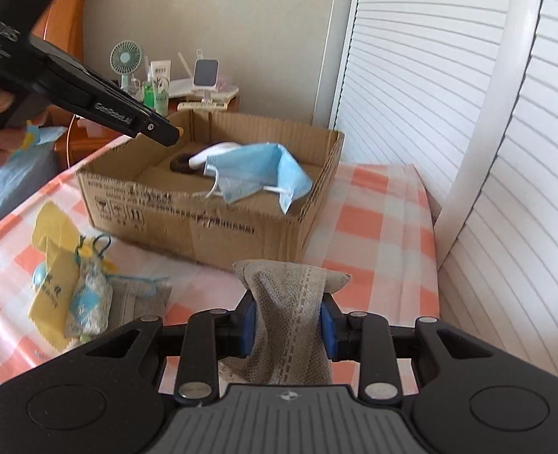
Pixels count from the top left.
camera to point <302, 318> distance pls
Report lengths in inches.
Roughly 5.0 inches.

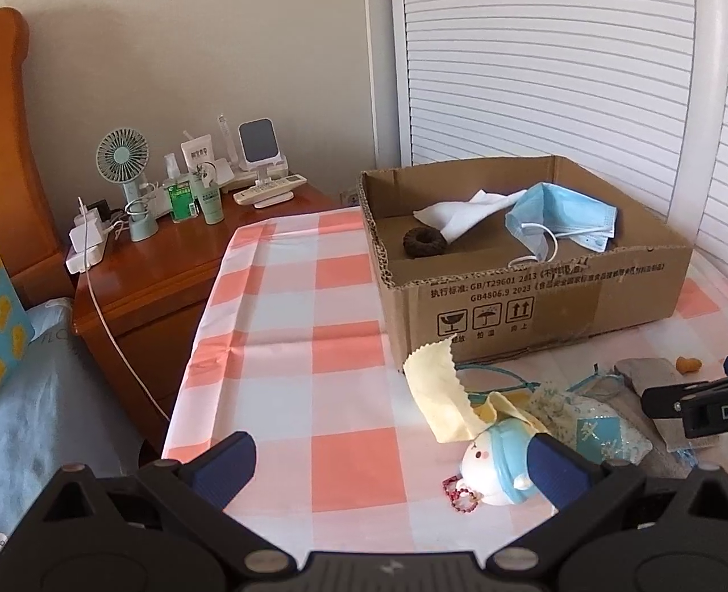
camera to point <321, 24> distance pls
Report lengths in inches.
Roughly 34.2 inches.

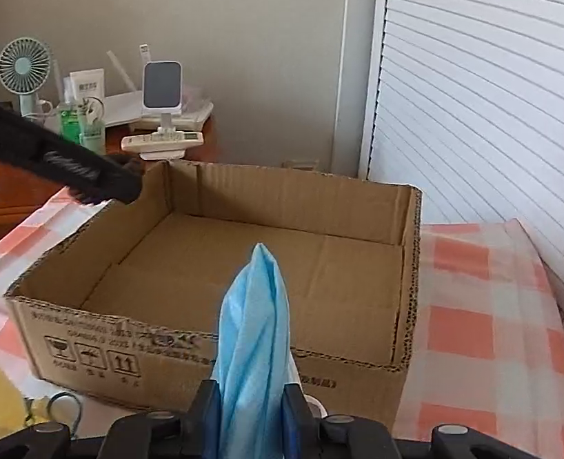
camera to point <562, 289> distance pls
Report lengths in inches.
Roughly 19.2 inches.

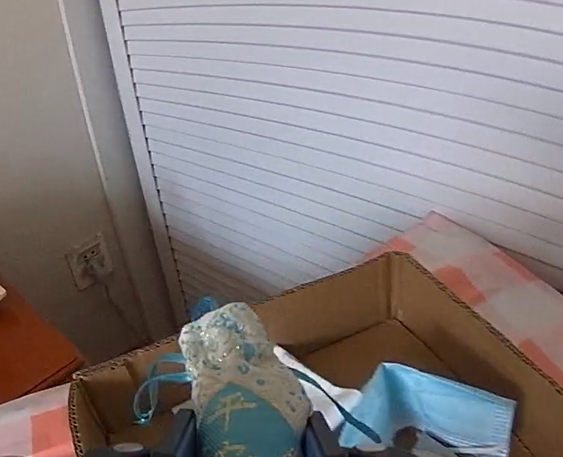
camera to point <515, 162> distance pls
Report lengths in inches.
Roughly 19.2 inches.

